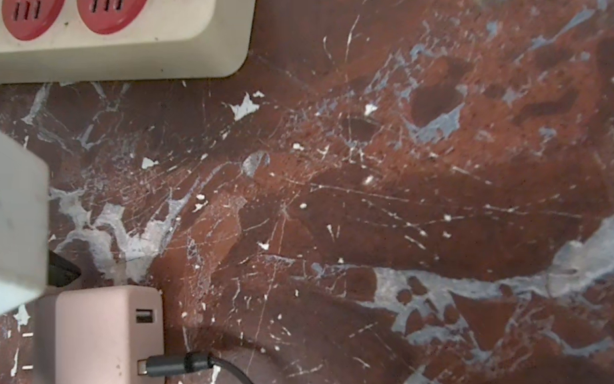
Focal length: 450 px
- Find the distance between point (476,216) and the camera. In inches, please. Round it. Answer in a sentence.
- Measured from the camera, point (476,216) is 6 inches away.
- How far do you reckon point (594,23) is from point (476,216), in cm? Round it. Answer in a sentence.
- As the crow flies, point (594,23) to point (476,216) is 7 centimeters.
